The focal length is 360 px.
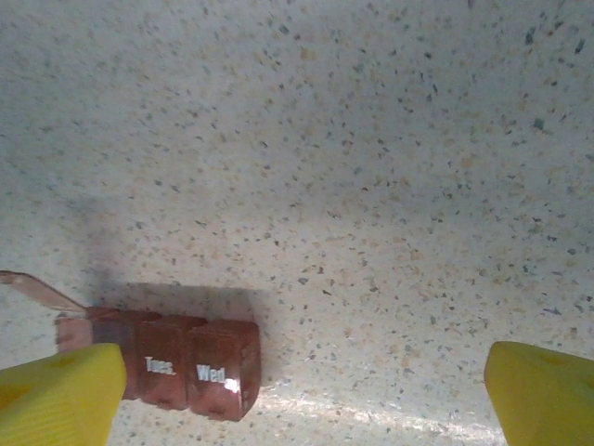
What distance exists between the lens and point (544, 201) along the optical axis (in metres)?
0.13

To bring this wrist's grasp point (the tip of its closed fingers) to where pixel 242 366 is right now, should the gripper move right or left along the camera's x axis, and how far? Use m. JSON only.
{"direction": "left", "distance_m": 0.025}

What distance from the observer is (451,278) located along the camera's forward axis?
0.14 m

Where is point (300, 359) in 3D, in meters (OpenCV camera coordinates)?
(0.001, 0.061, 0.167)

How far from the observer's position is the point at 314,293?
16.4 centimetres

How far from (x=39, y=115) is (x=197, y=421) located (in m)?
0.20

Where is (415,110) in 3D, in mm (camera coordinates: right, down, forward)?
(47, -47, 145)

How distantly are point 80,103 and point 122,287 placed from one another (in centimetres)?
10.9

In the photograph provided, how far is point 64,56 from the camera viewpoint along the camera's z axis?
0.693 feet

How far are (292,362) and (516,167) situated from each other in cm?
12.4

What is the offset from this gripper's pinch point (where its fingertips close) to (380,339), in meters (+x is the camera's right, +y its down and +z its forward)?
(0.034, 0.013, 0.061)

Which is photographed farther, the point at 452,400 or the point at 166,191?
the point at 166,191

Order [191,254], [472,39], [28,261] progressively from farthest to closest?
1. [28,261]
2. [191,254]
3. [472,39]

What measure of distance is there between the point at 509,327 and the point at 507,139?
0.07 meters

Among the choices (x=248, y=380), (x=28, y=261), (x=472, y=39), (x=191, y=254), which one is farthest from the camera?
(x=28, y=261)

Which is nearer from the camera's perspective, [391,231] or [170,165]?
[391,231]

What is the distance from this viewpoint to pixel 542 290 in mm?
133

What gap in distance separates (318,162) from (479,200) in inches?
2.63

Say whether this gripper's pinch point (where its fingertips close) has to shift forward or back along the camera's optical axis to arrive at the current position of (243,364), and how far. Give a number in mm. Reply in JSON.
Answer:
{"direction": "forward", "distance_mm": 63}

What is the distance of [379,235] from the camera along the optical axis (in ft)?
0.50

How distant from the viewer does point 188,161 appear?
0.18 meters

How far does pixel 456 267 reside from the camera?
0.14m

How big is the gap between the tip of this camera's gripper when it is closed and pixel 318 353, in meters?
0.07

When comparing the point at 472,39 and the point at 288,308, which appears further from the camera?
the point at 288,308

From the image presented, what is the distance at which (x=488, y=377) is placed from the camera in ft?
0.30

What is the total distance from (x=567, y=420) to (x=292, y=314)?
114 millimetres

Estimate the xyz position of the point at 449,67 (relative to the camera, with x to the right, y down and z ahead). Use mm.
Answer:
(59, -62, 140)
